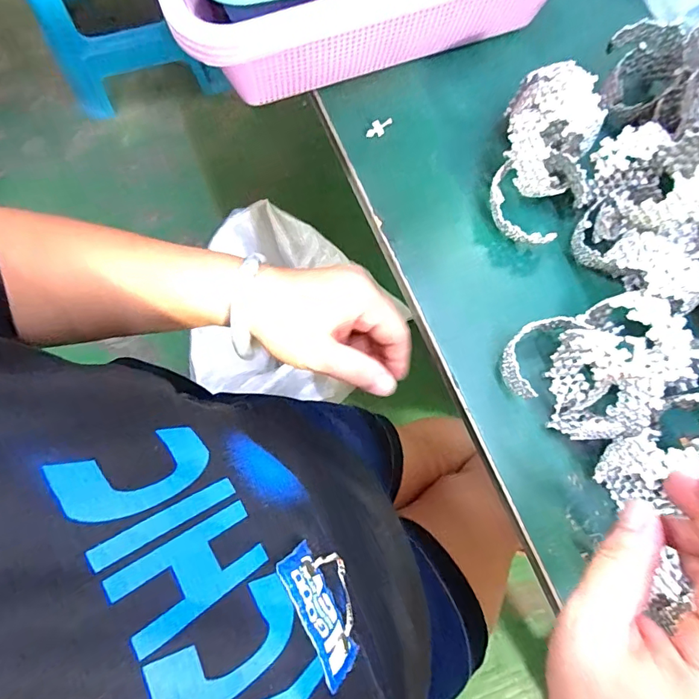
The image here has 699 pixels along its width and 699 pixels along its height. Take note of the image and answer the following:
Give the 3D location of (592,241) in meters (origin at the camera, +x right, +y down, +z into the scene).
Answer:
(0.162, -0.072, 0.312)

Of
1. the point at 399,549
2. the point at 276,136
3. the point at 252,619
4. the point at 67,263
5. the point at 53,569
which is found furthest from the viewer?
the point at 276,136

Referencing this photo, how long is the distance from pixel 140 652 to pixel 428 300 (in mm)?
256

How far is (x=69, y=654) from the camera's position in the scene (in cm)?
13.1

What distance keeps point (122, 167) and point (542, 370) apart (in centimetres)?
121.0

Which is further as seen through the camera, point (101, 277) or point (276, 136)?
point (276, 136)

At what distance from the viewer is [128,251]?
28.7 centimetres

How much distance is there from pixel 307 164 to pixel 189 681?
1.22 m

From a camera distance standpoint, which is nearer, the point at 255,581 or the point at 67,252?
the point at 255,581

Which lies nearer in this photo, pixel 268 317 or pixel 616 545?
pixel 616 545

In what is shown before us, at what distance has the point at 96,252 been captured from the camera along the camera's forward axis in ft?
0.93

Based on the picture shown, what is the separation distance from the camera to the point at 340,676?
189 mm

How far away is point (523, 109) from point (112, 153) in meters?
1.16

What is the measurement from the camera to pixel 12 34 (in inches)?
47.86

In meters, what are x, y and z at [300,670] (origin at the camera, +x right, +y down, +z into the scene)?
(-0.018, 0.121, 0.176)

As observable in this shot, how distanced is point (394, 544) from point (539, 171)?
28.3 centimetres

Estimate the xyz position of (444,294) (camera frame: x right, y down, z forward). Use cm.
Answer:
(6.7, -3.9, 33.1)

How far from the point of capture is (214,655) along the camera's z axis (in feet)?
0.52

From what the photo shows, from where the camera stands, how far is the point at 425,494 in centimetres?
60.8

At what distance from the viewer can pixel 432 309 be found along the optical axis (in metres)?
0.33

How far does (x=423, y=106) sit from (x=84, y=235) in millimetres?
262

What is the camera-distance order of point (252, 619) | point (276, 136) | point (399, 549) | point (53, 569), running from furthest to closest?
point (276, 136) > point (399, 549) > point (252, 619) > point (53, 569)

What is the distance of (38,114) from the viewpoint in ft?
3.80
